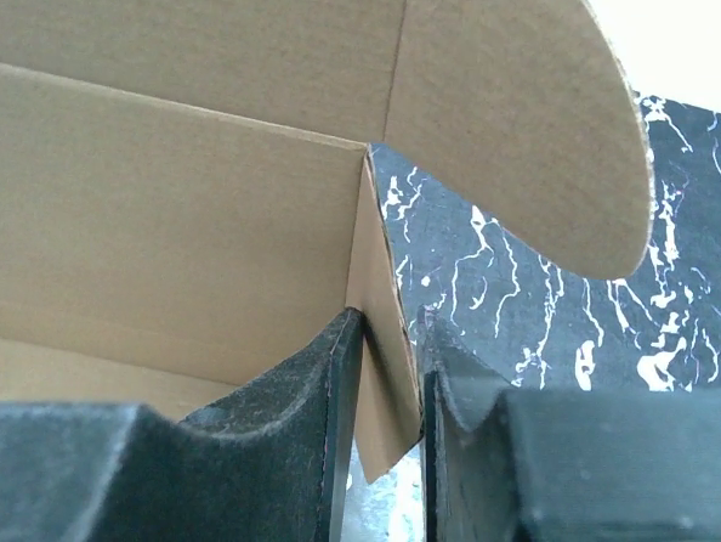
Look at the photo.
Forward gap along the gripper's axis between gripper tips and the cardboard at column 149, row 101, in cm?
Answer: roughly 3.1 cm
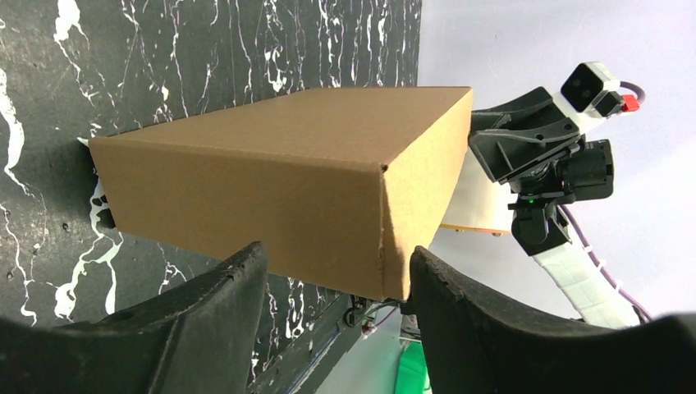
Forward gap along the gripper's axis between gripper tips and the cardboard at column 313, row 171, in cm?
Answer: roughly 1.6 cm
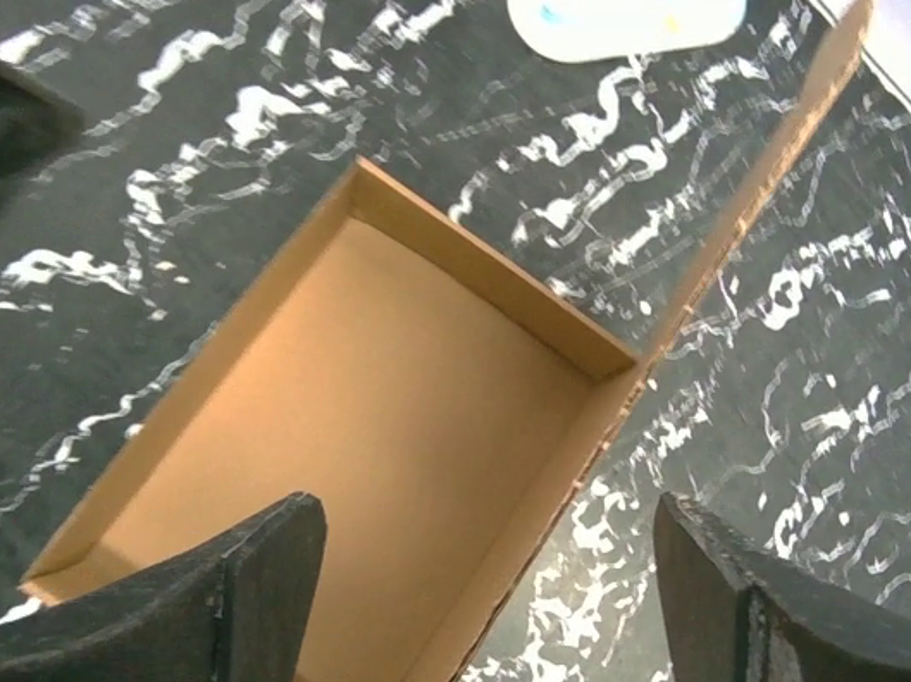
Forward gap along the gripper's axis between gripper tips and the cardboard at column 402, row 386, in cm?
Answer: roughly 21.2 cm
